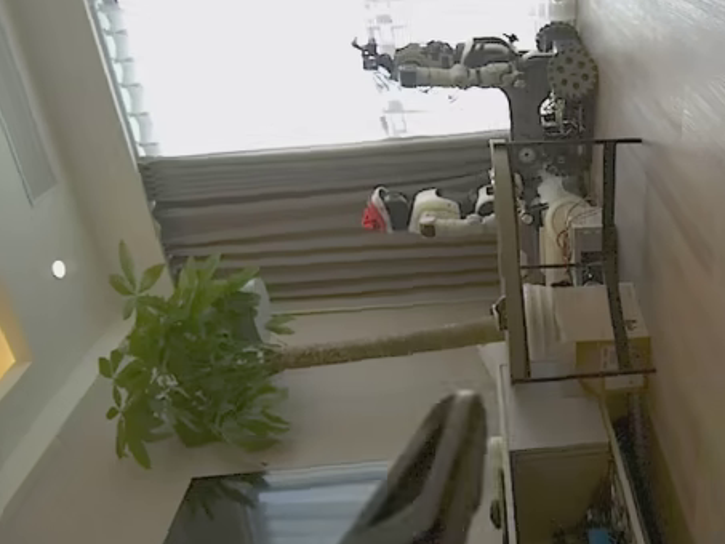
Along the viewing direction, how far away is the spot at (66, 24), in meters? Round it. approx. 4.38 meters
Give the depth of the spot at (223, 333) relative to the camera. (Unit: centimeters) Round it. approx. 411 centimeters
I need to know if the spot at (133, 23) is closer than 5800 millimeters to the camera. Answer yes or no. yes
